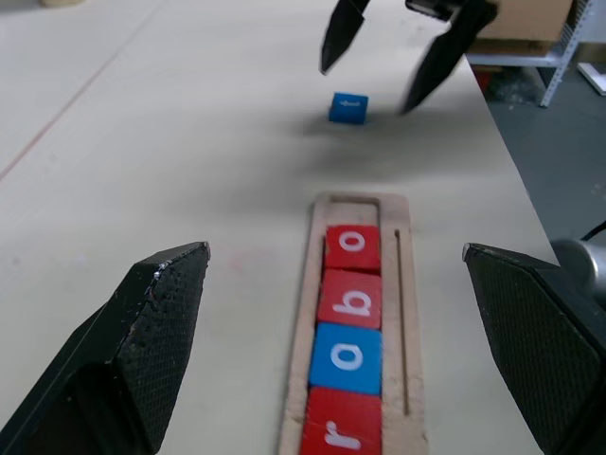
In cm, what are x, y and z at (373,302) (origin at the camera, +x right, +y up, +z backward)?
(3.7, -3.8, -19.4)

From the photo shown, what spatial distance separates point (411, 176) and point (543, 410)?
21.6 cm

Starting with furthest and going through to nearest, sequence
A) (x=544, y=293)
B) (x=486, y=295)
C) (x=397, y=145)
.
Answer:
1. (x=397, y=145)
2. (x=486, y=295)
3. (x=544, y=293)

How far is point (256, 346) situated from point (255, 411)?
31mm

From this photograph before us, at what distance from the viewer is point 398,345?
18.3cm

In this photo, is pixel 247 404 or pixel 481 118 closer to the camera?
pixel 247 404

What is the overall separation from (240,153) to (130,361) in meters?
0.244

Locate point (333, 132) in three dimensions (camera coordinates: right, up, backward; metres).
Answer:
(0.026, 0.080, -0.308)

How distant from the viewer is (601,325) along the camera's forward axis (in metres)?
0.062

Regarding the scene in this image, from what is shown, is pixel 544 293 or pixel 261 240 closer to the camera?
pixel 544 293

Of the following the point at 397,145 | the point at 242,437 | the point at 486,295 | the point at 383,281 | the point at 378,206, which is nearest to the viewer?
the point at 486,295

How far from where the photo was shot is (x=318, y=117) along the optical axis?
1.061 ft

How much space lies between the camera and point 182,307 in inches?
3.23

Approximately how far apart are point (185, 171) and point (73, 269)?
10.1cm

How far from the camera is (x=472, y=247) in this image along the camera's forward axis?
0.100m

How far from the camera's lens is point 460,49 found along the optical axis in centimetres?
21.7

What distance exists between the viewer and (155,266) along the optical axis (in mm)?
74

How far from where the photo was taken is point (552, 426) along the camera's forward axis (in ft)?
0.220

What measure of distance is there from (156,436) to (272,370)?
113mm

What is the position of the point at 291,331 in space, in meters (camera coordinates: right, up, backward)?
(-0.005, -0.052, -0.191)

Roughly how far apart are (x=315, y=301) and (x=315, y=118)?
0.597 ft

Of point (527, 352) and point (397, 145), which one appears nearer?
point (527, 352)

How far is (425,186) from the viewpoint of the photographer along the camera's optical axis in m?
0.264
